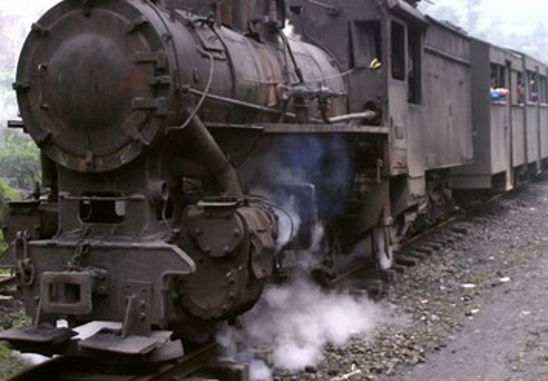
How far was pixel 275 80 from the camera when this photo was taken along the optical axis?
7.90 meters

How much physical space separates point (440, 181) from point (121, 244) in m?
8.04

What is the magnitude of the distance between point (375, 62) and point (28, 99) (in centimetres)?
413

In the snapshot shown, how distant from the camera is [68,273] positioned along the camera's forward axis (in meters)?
6.10

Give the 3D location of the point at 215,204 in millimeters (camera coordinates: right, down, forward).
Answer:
(-394, 93, 6255)

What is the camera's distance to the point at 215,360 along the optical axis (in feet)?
22.1

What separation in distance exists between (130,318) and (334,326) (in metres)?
2.37

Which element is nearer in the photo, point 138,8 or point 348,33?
point 138,8

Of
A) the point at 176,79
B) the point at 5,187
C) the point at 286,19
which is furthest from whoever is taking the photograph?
the point at 5,187

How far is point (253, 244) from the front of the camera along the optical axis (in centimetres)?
629

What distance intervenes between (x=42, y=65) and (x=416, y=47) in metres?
5.67

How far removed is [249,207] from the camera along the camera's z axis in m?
6.52

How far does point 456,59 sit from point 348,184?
5288 mm

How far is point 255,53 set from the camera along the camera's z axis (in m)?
7.70

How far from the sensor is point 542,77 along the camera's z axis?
74.3ft

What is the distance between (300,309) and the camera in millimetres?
8284

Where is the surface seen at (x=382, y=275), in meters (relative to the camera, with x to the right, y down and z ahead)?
(1.16, 0.91, 9.84)

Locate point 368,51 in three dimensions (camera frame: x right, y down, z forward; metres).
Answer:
(1.02, -1.51, 9.92)

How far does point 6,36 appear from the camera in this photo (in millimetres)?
14590

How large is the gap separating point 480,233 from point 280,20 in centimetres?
704

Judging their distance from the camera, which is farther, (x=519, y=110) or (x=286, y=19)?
(x=519, y=110)

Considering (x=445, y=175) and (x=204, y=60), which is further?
(x=445, y=175)

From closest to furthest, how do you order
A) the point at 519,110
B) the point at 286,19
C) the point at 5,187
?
1. the point at 286,19
2. the point at 5,187
3. the point at 519,110
